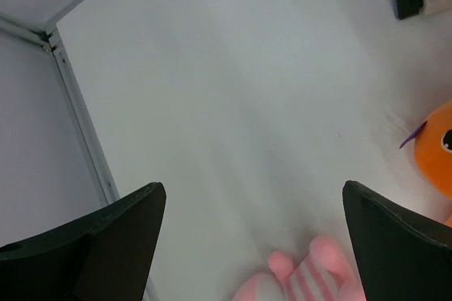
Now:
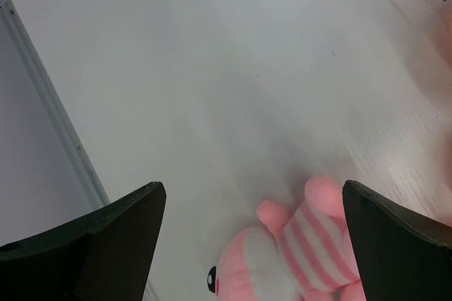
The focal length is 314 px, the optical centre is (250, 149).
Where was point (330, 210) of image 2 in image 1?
[330, 266]
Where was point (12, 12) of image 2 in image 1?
[64, 61]
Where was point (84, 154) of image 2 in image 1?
[114, 192]
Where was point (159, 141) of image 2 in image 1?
[185, 189]
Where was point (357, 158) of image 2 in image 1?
hidden
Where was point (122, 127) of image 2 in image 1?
[153, 173]
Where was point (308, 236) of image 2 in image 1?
[310, 287]
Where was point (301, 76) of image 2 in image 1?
[311, 149]
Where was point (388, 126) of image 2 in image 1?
hidden
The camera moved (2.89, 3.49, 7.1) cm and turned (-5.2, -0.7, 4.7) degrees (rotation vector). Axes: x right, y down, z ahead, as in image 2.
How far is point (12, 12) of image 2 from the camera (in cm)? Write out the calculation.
In image 1: (64, 61)
Lens distortion: small
Without the rotation = (64, 61) rotated by (5.2, 0.7, -4.7) degrees = (56, 46)
Disparity in x = 56 - 12 = 44 px
Pixels from centre = 56 - 250 = -194 px
Depth = (focal length * move right - pixels from centre * move ahead) / disparity = (314 * 2.89 - (-194) * 7.1) / 44 = (907.46 - (-1377.4)) / 44 = 2284.86 / 44 = 51.9 cm
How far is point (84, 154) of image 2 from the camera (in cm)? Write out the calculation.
In image 1: (114, 192)
Lens distortion: small
Without the rotation = (114, 192) rotated by (5.2, 0.7, -4.7) degrees = (123, 174)
Disparity in x = 123 - 84 = 39 px
Pixels from centre = 123 - 250 = -127 px
Depth = (focal length * move right - pixels from centre * move ahead) / disparity = (314 * 2.89 - (-127) * 7.1) / 39 = (907.46 - (-901.7)) / 39 = 1809.16 / 39 = 46.4 cm
